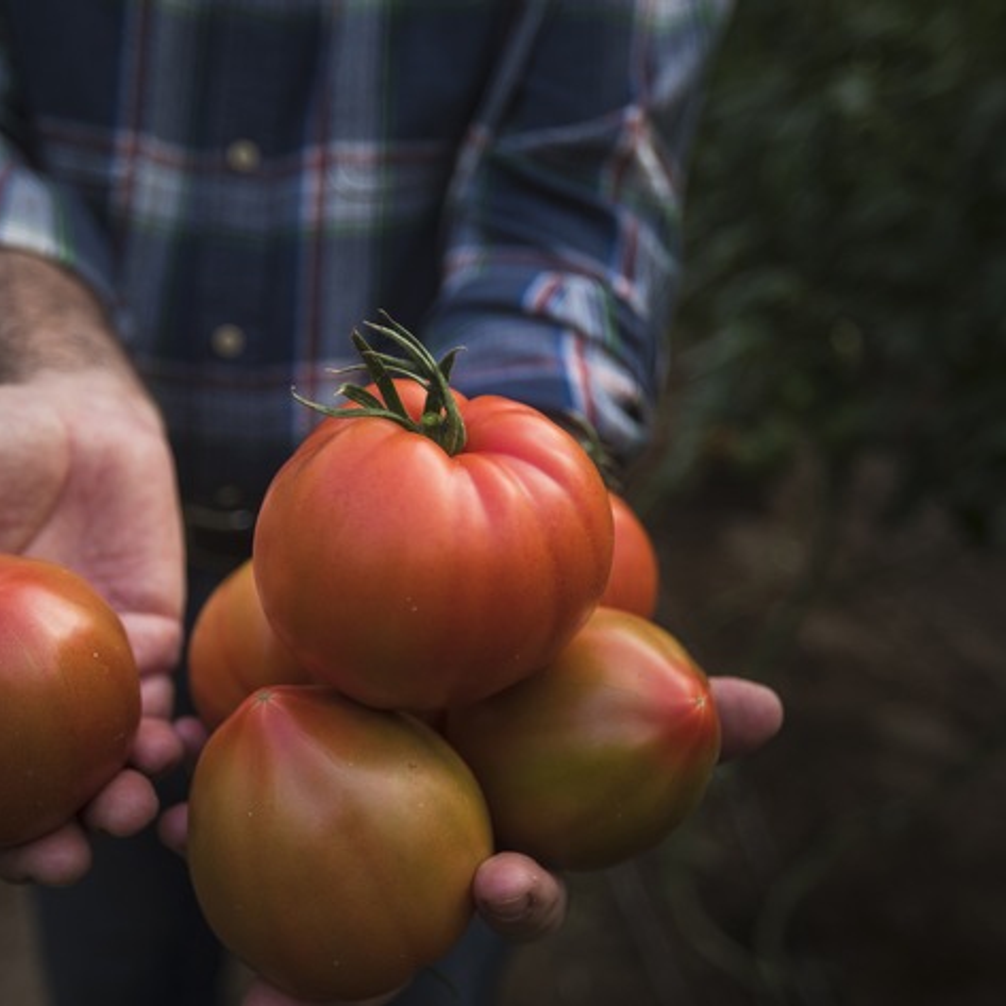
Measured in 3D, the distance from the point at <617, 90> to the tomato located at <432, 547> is 27.3 cm.
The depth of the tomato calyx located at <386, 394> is 52.7 cm.
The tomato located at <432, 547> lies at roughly 51.0 cm from the camera.
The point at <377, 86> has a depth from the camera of 73.7 cm.
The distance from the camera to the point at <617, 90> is 72.3 cm.
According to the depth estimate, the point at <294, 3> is 73.5 cm from the camera.
